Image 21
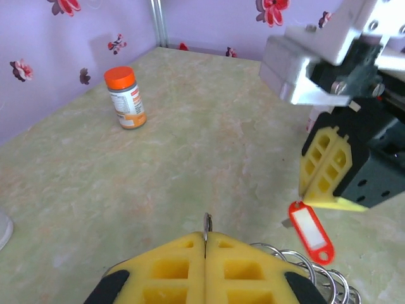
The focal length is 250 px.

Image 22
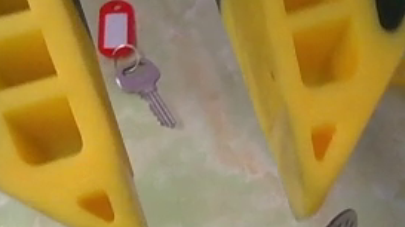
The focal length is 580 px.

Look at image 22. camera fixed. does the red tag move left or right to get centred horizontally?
Right
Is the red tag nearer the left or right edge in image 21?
Right
